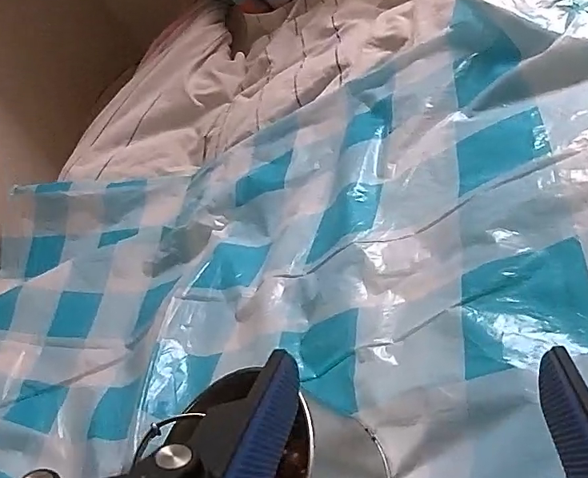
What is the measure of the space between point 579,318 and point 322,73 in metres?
0.427

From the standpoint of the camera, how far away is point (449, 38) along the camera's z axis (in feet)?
1.236

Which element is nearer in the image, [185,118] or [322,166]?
[322,166]

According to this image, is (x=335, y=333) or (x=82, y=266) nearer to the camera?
(x=335, y=333)

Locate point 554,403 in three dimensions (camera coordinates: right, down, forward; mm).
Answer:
(58, 38, 96)

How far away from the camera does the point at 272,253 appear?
0.362 meters

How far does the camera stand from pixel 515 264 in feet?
0.638

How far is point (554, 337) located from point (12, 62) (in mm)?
1100

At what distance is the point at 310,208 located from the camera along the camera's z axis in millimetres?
365

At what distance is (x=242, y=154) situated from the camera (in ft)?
1.676

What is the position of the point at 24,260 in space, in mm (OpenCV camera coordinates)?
(-353, 26, 568)

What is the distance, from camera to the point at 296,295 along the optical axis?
292mm

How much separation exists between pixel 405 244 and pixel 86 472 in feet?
0.953

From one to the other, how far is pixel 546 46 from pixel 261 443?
305 millimetres

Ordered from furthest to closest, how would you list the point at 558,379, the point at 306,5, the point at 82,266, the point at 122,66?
1. the point at 122,66
2. the point at 306,5
3. the point at 82,266
4. the point at 558,379

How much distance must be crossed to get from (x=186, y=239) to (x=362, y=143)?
0.194 m

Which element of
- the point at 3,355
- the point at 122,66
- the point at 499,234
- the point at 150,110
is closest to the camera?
the point at 499,234

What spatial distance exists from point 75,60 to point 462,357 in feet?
3.659

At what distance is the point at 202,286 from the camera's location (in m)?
0.370

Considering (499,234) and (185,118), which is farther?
(185,118)

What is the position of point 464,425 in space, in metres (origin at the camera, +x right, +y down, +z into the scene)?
(0.060, 0.069, 0.164)

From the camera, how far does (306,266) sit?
0.307 metres

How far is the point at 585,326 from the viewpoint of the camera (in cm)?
15.5
